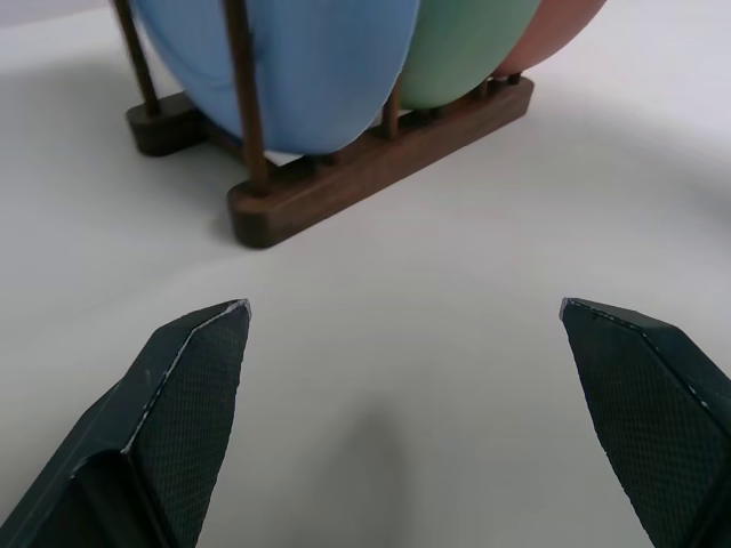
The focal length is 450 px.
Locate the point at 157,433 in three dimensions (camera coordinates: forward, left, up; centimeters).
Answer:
(6.1, 2.9, -2.2)

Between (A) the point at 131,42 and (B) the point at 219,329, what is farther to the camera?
(A) the point at 131,42

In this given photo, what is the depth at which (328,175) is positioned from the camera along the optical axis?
20.6cm

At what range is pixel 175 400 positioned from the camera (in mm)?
66

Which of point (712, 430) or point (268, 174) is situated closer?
point (712, 430)

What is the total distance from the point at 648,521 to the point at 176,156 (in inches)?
10.16

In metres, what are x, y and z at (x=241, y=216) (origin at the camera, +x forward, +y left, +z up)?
(0.188, 0.051, 0.025)

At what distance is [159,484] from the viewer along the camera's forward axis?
2.39 inches

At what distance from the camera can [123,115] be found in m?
0.279

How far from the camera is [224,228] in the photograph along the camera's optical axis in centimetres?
21.2

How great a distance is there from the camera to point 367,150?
22.2cm

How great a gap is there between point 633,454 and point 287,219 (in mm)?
157

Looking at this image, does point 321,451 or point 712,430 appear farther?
point 321,451

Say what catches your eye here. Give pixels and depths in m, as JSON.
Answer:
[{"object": "rack", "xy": [343, 190], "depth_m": 0.215}]

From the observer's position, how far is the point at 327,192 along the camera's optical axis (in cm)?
20.8

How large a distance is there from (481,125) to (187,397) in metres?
0.252

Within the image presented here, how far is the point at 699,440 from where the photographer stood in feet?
0.202
